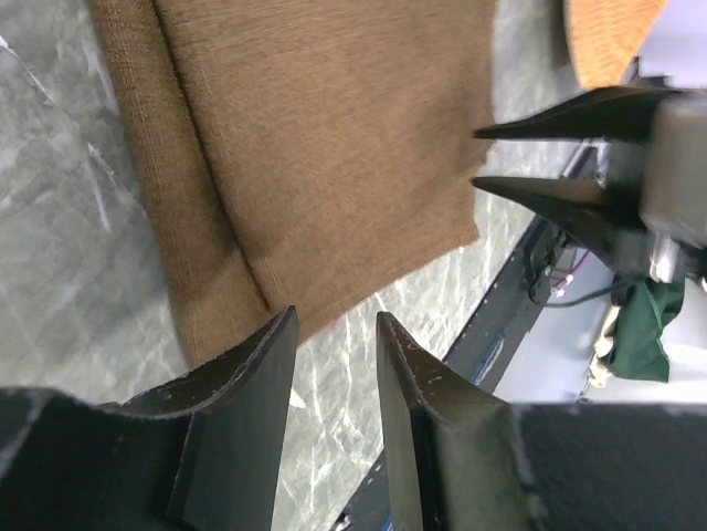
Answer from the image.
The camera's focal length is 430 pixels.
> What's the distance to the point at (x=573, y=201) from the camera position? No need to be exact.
Approximately 23 centimeters.
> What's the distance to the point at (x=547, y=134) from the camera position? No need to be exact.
Approximately 23 centimeters.
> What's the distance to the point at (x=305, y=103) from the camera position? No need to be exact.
Approximately 20 centimeters.
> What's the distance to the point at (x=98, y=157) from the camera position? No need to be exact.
Approximately 14 centimeters.
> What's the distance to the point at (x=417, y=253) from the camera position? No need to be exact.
Approximately 29 centimeters.
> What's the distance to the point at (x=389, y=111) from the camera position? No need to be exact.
Approximately 24 centimeters.
